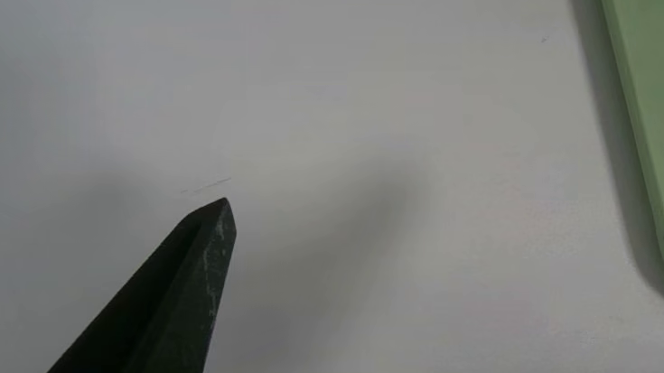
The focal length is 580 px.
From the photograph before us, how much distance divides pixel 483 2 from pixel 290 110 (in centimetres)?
7.9

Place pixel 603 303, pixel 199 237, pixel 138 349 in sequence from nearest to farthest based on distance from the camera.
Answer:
pixel 138 349
pixel 199 237
pixel 603 303

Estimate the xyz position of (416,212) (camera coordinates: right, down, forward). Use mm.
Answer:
(30, 9, 202)

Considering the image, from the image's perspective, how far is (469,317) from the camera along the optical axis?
0.20 meters

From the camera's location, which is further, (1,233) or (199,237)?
(1,233)

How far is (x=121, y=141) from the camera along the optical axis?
0.20 metres

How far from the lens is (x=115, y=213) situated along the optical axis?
0.20 m

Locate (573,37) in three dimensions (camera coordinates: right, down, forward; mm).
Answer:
(88, -54, 209)

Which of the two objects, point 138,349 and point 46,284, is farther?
point 46,284

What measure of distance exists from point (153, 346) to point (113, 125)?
0.452 feet

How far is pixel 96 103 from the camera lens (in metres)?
0.21

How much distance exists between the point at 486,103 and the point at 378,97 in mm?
39

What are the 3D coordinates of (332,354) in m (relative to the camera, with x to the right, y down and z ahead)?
(0.000, 0.057, 0.196)

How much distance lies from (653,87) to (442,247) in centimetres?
9.8

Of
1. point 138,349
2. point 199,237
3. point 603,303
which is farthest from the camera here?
point 603,303

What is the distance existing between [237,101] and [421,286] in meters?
0.09

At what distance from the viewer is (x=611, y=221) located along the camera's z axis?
201 millimetres

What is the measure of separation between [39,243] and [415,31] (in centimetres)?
14.5

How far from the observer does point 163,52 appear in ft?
0.68

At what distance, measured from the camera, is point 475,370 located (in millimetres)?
195

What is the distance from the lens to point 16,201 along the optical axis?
0.20 meters

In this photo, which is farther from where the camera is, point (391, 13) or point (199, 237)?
point (391, 13)

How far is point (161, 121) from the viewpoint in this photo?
0.674 ft
